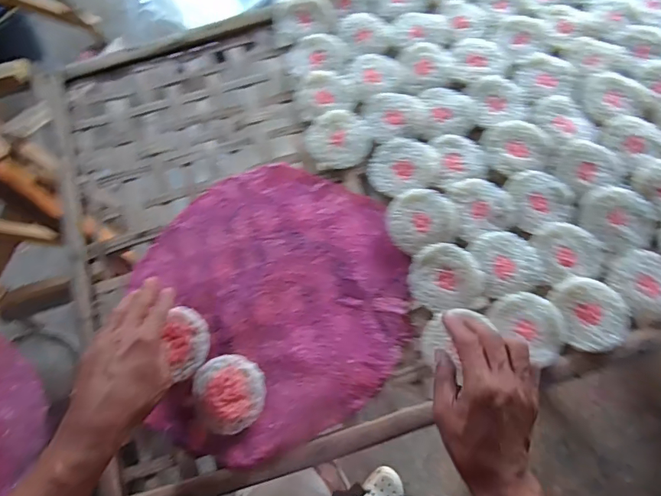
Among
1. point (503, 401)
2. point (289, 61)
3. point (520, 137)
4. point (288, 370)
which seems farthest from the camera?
point (289, 61)

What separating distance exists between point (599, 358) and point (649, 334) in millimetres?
63

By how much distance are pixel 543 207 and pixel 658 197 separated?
0.134 meters

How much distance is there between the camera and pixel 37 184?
695 millimetres

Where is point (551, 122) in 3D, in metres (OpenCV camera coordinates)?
(0.273, -0.154, 0.569)

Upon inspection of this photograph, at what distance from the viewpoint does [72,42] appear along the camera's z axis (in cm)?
179.8

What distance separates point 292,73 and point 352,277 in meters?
0.300

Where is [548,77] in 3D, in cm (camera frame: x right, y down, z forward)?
(28.3, -22.1, 59.8)

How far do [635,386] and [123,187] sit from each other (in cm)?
136.8

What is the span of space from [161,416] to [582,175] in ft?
1.828

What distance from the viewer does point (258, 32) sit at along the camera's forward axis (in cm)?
66.3

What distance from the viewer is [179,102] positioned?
640 millimetres

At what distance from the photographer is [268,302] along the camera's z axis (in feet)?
1.746

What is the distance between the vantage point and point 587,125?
566mm

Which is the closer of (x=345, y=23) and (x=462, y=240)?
(x=462, y=240)

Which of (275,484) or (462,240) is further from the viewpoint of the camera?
(275,484)

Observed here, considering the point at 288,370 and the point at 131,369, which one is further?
the point at 288,370

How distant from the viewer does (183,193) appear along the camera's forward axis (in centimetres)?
58.6

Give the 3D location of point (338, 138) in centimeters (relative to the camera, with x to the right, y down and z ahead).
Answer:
(1.0, -13.8, 58.4)

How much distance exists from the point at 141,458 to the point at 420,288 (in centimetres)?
35.5

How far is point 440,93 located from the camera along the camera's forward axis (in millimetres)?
598

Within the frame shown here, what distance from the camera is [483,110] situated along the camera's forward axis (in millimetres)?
585

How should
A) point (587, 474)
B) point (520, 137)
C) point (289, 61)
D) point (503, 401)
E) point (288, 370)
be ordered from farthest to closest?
point (587, 474) > point (289, 61) > point (520, 137) > point (288, 370) > point (503, 401)
